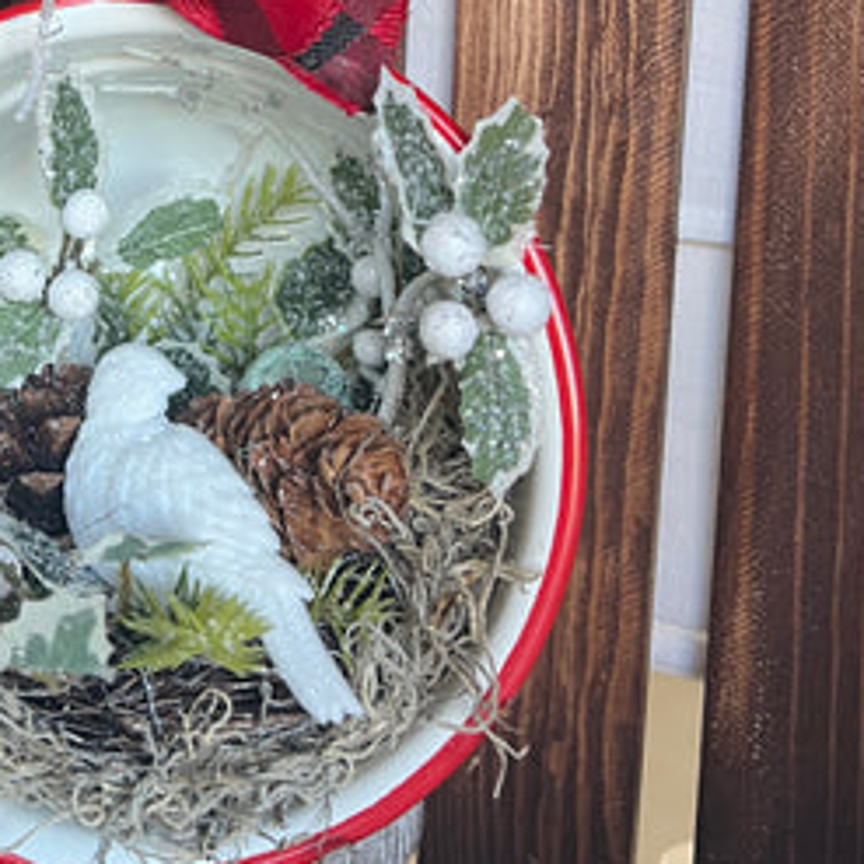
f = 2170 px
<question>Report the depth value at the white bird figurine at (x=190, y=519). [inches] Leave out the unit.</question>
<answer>15.8</answer>
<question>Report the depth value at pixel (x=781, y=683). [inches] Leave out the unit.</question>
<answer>19.6</answer>
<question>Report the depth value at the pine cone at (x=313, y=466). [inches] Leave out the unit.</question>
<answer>16.1</answer>
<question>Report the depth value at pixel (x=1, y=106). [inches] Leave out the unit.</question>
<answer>17.5</answer>
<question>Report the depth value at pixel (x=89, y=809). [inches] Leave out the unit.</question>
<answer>15.8</answer>
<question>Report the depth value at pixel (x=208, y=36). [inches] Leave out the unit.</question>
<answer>16.9</answer>
